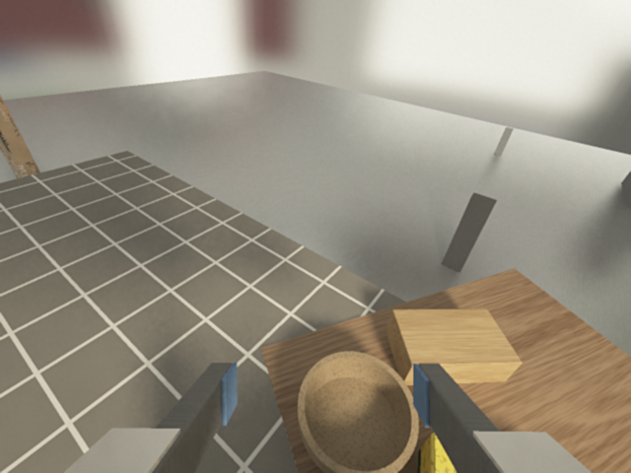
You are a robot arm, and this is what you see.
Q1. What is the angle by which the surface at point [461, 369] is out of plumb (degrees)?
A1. 1°

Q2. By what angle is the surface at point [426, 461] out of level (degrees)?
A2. 90°

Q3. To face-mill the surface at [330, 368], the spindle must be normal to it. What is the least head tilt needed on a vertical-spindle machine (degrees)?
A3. 84°

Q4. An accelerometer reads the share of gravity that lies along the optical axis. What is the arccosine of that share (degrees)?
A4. 53°

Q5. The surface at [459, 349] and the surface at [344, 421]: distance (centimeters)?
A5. 11 centimetres

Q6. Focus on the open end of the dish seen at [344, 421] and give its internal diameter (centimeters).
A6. 7 centimetres

